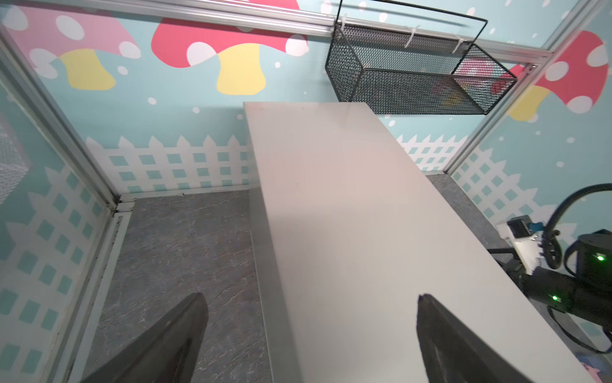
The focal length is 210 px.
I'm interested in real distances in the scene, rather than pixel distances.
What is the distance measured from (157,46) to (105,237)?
43.2cm

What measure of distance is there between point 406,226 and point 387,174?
70 mm

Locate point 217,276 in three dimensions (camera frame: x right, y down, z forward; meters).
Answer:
(-0.209, 0.194, 0.483)

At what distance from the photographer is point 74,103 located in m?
0.419

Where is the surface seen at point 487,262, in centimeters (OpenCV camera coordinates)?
(17.2, 7.1, 20.8)

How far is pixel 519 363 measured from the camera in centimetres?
15.6

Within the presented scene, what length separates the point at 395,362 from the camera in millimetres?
142

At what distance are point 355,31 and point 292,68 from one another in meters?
0.148

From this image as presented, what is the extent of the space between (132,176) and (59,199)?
142mm

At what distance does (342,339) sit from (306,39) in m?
0.494

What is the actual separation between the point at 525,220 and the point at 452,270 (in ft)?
1.083

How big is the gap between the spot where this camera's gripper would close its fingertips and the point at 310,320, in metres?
0.066

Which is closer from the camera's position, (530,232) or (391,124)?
(530,232)

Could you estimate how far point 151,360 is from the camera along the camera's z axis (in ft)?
0.213

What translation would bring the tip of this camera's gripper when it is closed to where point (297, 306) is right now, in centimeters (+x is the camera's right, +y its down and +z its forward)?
(-0.8, 3.1, 5.9)

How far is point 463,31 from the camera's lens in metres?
0.519

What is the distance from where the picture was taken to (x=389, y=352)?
0.476 ft

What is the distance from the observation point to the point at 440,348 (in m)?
0.078

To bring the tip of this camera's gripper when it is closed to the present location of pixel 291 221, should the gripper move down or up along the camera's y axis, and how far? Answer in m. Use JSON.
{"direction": "up", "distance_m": 0.020}

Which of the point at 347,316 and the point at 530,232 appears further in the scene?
the point at 530,232

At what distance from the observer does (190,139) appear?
0.538 metres

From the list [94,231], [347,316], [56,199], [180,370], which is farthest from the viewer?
[94,231]

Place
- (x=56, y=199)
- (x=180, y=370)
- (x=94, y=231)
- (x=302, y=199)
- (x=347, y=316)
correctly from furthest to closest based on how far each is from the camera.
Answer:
(x=94, y=231) > (x=56, y=199) > (x=302, y=199) > (x=347, y=316) > (x=180, y=370)

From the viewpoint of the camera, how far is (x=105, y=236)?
20.32 inches

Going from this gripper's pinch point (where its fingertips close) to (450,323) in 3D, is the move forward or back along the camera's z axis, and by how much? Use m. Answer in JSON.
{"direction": "back", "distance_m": 0.019}

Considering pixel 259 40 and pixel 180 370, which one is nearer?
pixel 180 370

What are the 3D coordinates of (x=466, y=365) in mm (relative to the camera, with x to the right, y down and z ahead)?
(48, 52, 65)
